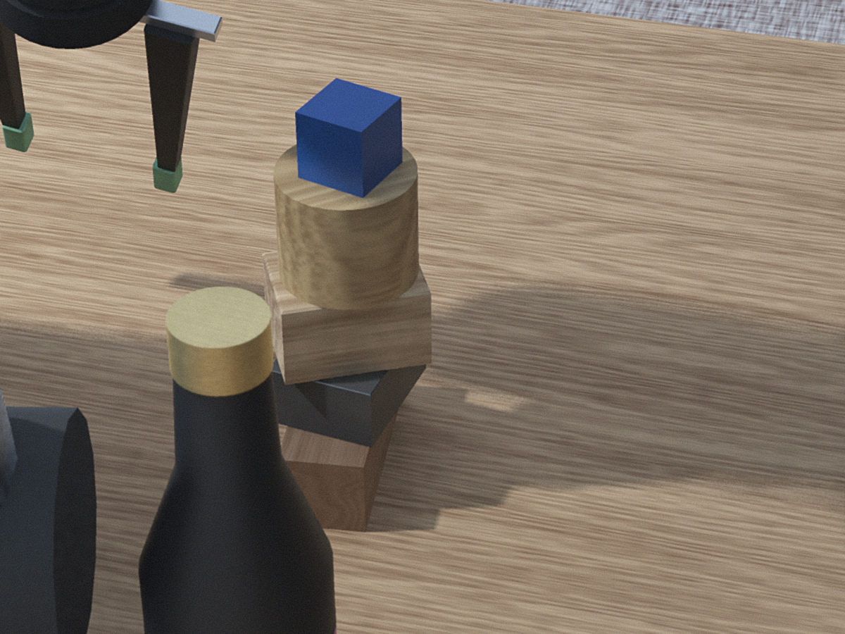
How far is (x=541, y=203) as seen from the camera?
3.821ft

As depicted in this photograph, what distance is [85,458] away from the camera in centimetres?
77.0

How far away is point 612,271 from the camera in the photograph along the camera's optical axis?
1118 millimetres

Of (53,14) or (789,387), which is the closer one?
(53,14)

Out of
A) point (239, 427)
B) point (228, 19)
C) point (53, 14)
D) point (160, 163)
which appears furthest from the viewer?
point (228, 19)

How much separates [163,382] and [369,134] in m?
0.202

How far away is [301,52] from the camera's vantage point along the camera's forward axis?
4.212 feet

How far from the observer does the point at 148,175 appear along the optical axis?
1.188 metres

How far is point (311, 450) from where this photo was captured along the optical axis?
0.962 m

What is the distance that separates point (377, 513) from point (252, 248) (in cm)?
20.0

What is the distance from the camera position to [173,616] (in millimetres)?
732

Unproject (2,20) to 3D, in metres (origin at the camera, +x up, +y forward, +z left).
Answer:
(0.113, 0.927, 0.159)

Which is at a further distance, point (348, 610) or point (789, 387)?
point (789, 387)

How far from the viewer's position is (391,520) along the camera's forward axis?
978mm

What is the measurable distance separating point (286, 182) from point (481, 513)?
161mm

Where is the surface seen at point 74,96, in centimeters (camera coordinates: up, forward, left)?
(11.3, 124.9, 17.8)

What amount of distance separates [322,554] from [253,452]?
50mm
